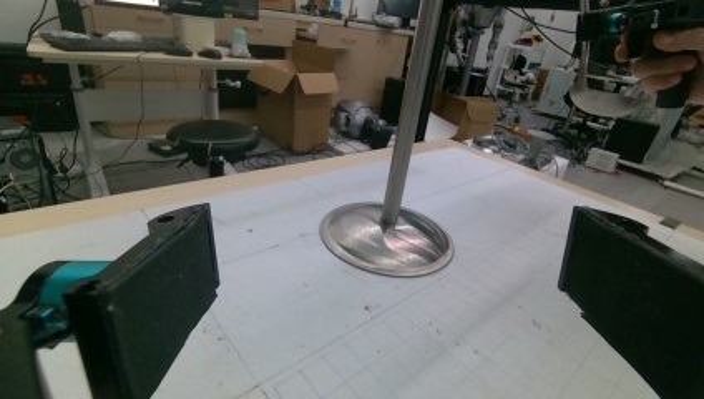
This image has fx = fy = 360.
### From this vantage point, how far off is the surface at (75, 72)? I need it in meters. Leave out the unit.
1.56

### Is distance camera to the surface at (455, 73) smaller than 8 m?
Yes

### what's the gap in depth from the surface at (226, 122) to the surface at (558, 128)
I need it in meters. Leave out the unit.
2.20

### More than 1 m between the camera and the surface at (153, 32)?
Yes

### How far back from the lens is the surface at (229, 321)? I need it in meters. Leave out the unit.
0.27

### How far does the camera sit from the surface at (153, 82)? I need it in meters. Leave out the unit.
2.00

